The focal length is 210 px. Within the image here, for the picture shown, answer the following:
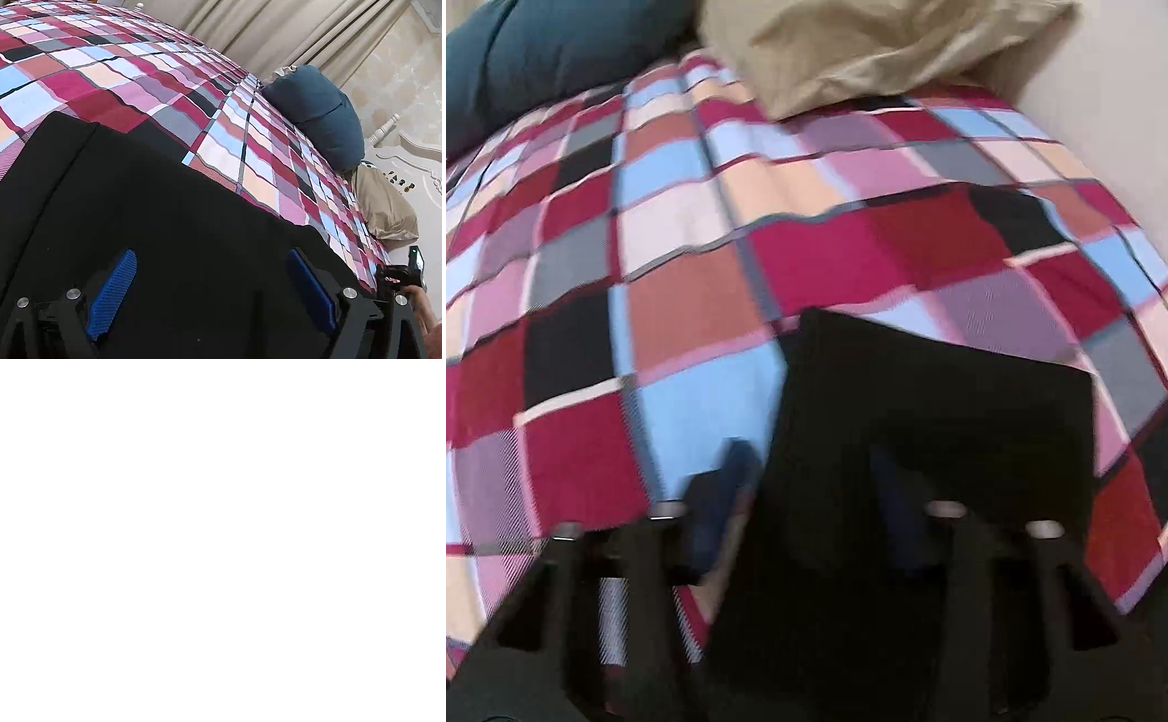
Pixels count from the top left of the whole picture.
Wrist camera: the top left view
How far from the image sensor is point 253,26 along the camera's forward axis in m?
1.210

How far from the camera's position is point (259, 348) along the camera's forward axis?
0.346 ft

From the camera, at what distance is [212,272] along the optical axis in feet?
0.439

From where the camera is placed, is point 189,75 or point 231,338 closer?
point 231,338

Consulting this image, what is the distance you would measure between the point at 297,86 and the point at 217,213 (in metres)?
0.736

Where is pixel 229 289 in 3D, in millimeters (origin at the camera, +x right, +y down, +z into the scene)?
(7, 78, 131)

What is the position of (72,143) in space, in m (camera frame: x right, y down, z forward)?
(-0.109, -0.029, 0.122)

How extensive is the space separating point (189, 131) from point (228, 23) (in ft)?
4.739

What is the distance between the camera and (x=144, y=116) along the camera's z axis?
0.216 meters

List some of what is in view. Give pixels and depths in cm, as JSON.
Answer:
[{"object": "black pants", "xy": [149, 205], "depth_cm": 13.7}, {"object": "checked bedspread", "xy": [82, 57], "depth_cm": 22.1}]

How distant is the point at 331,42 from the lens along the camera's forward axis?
1130 mm

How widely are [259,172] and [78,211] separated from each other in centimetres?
26.1

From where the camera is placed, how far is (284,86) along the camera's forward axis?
734 mm

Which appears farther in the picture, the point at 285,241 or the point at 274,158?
the point at 274,158

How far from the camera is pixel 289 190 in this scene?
0.347 m

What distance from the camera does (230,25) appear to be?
3.937ft

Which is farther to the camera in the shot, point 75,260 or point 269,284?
point 269,284

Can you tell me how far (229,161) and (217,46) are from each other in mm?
1416
